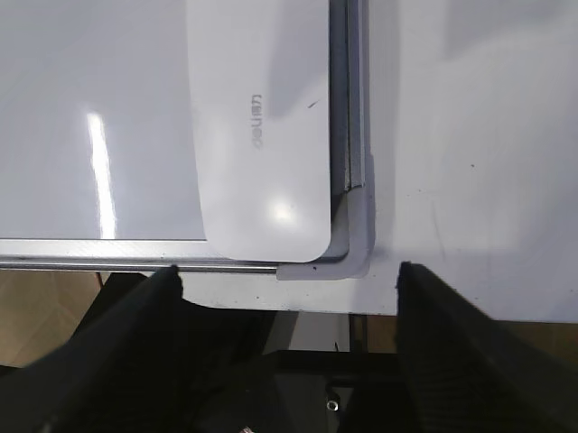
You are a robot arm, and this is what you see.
the blackboard near (348, 134) distance from viewpoint: 21.3 cm
depth to the eraser near (257, 118): 18.8 cm
camera-to-spot at pixel (41, 164) distance: 25.2 cm
